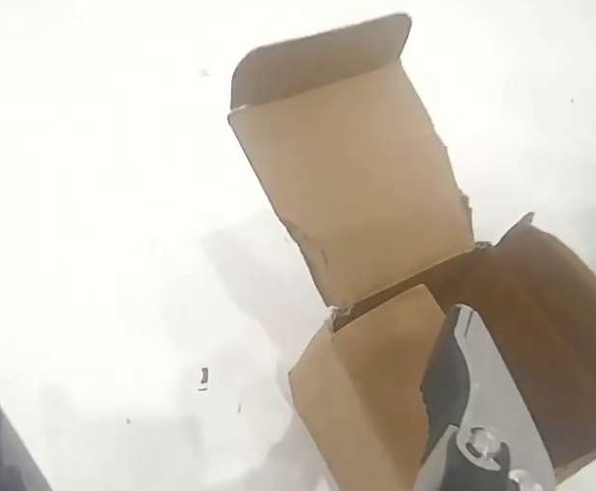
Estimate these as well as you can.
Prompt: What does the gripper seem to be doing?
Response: Reaching into or handling an open cardboard box.

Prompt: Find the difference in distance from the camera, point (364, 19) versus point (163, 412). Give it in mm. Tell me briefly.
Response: Roughly 149 millimetres farther from the camera.

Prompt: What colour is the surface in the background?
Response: The background surface is white.

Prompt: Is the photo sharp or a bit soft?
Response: The photo is a bit soft, with little fine detail.

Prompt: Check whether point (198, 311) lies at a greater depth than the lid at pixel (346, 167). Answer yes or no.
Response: Yes.

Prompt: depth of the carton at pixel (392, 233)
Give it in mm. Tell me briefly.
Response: The depth is 171 millimetres.

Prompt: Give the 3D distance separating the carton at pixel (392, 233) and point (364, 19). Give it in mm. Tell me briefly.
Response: Around 254 millimetres.

